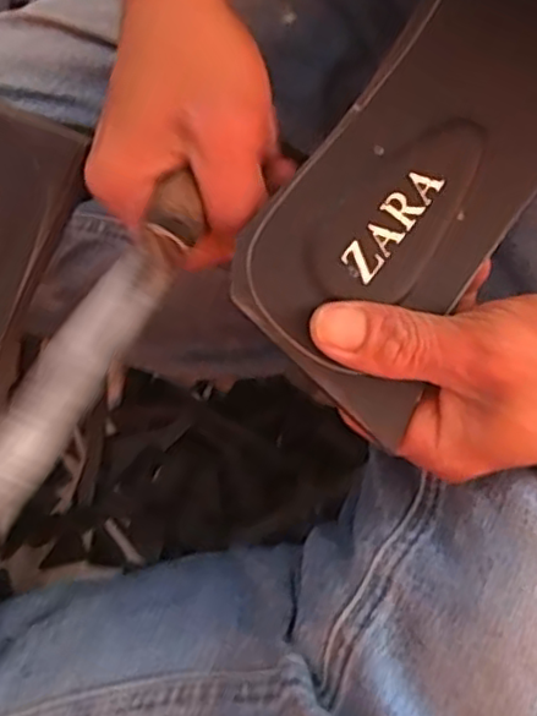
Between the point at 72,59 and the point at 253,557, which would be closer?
the point at 253,557

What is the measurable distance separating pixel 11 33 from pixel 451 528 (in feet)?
1.077

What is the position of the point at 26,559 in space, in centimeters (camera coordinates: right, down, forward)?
(-13.7, 11.2, 46.5)

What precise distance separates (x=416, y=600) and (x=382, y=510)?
4.0 cm

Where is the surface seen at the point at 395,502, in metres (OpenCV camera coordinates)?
(0.048, 0.053, 0.284)

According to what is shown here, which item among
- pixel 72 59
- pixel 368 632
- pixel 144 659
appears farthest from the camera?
pixel 72 59

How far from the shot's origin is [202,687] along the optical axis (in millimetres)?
298

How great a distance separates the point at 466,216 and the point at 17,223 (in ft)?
0.577

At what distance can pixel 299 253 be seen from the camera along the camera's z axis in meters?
0.249

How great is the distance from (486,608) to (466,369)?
74 millimetres

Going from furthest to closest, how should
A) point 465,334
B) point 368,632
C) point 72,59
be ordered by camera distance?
point 72,59
point 368,632
point 465,334

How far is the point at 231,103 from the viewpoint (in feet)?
0.816

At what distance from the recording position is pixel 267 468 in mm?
451

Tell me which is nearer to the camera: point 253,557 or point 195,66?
point 195,66

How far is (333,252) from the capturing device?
0.816 ft

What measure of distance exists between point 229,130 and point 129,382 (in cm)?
25.9

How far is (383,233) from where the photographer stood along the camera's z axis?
0.816ft

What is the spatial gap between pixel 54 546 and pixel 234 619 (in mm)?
189

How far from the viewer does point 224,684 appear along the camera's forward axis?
296 mm

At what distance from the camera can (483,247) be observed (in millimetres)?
251

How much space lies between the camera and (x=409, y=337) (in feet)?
0.770

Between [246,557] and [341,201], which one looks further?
[246,557]

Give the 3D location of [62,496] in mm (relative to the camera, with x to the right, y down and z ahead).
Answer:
(-120, 79, 474)
